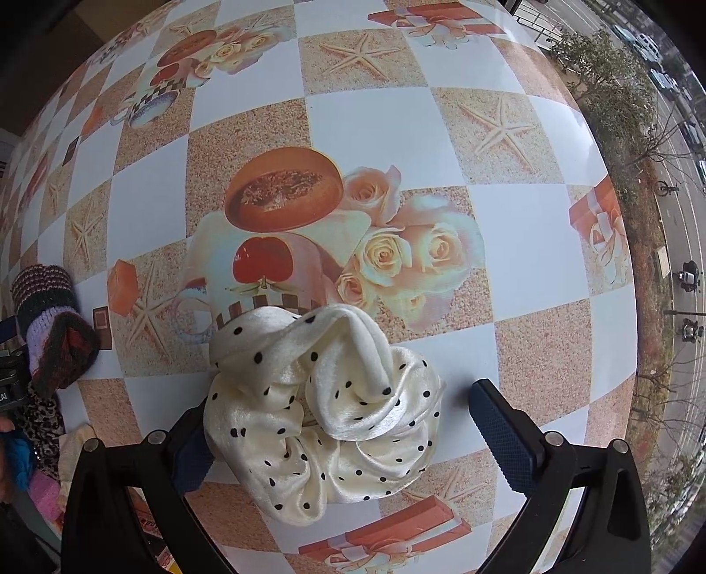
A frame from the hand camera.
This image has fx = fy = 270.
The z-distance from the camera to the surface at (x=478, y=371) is 4.3 in.
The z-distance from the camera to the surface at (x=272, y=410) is 3.0 in.
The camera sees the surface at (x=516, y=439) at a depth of 2.6 in.
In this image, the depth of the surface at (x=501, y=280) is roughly 4.3 in.
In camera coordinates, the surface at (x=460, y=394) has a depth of 4.4 in.
